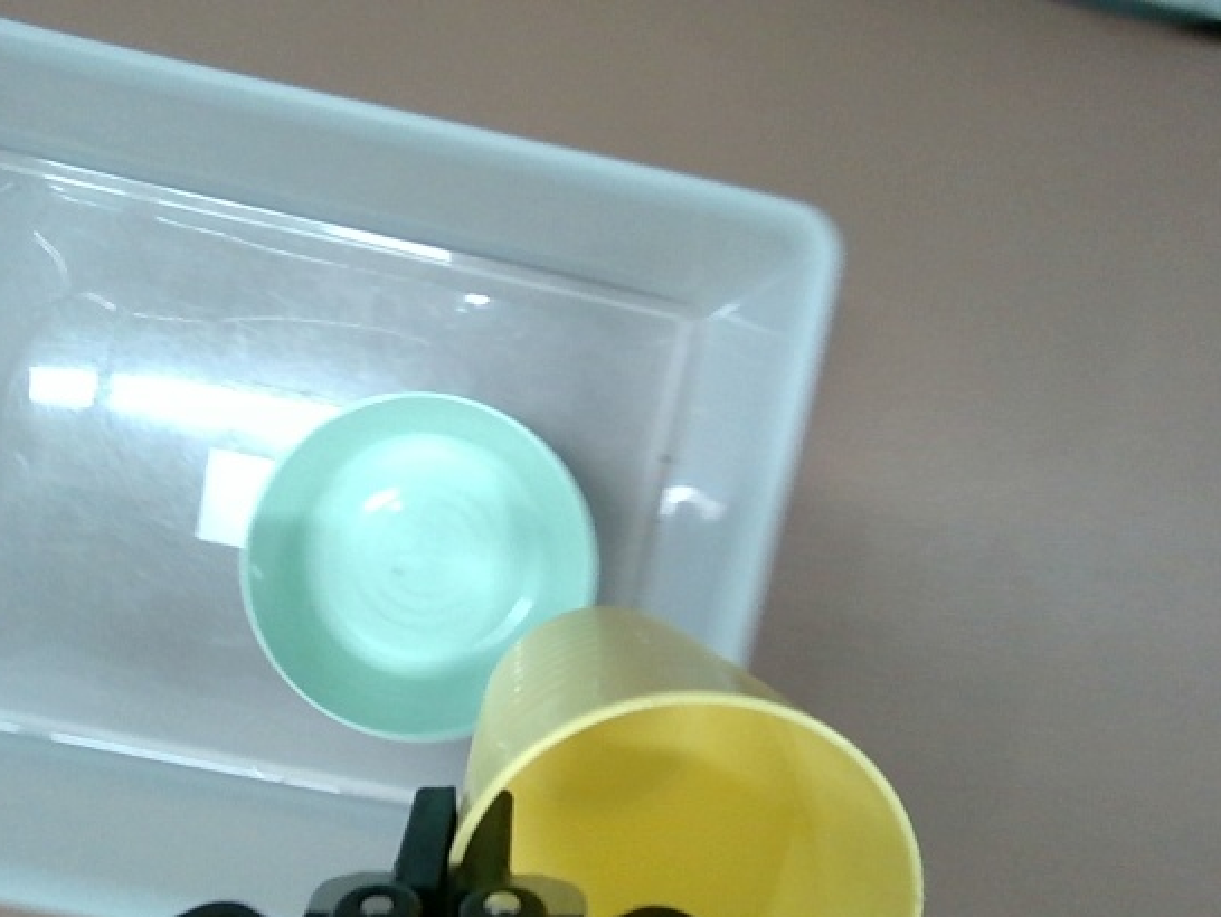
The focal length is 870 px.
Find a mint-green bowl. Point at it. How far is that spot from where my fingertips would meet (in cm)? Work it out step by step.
Where the fingertips would meet: pixel (460, 874), depth ≈ 16.4 cm
Mint-green bowl: pixel (421, 531), depth ≈ 34.1 cm
Forward = object depth - fingertip depth = 34.1 - 16.4 = 17.7 cm
Right of the fingertips ≈ -2.6 cm
Down from the fingertips ≈ -6.8 cm
Total distance = sqrt(forward^2 + right^2 + down^2) = sqrt(17.7^2 + (-2.6)^2 + (-6.8)^2) = 19.1 cm
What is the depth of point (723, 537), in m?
0.275
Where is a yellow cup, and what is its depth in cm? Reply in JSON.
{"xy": [669, 781], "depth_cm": 20.9}
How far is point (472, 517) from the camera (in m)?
0.341
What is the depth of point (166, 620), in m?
0.340
